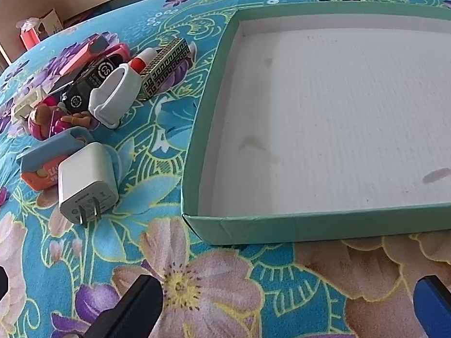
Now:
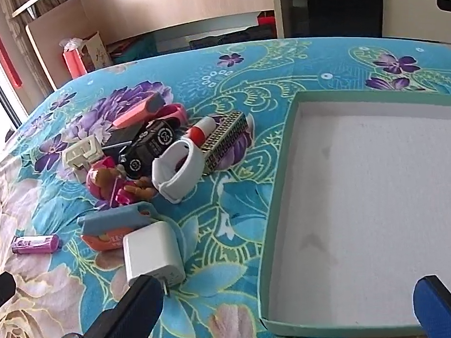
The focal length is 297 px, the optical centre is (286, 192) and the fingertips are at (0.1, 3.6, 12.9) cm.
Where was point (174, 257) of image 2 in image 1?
[106, 176]
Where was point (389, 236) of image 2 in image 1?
[340, 131]
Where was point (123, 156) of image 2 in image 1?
[63, 94]
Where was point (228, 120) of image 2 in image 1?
[169, 47]
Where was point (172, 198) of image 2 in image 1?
[108, 122]
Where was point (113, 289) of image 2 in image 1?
[51, 225]
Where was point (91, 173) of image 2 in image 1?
[32, 113]
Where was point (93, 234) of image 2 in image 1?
[31, 170]
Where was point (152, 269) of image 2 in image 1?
[81, 188]
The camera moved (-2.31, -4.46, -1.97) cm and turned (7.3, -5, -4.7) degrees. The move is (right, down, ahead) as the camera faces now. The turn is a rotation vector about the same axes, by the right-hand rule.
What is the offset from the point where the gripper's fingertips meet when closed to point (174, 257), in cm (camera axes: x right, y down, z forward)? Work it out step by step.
Same point in image 1: (106, 176)
Lens distortion: too large to triangulate
Depth ≈ 19.5 cm
Right of the camera ≈ -7.9 cm
Down from the camera ≈ 4.6 cm
From the fingertips = (right, down, depth) − fingertips = (-7.9, 4.6, 19.5) − (0.1, 3.6, 12.9) = (-8.0, 1.0, 6.6) cm
Would the fingertips close on that exact spot? no
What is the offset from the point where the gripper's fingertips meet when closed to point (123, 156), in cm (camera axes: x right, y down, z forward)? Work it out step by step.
Same point in image 1: (63, 94)
Lens distortion: too large to triangulate
Depth ≈ 26.1 cm
Right of the camera ≈ -16.2 cm
Down from the camera ≈ -3.6 cm
From the fingertips = (right, down, depth) − fingertips = (-16.2, -3.6, 26.1) − (0.1, 3.6, 12.9) = (-16.3, -7.2, 13.2) cm
Would the fingertips close on that exact spot? no
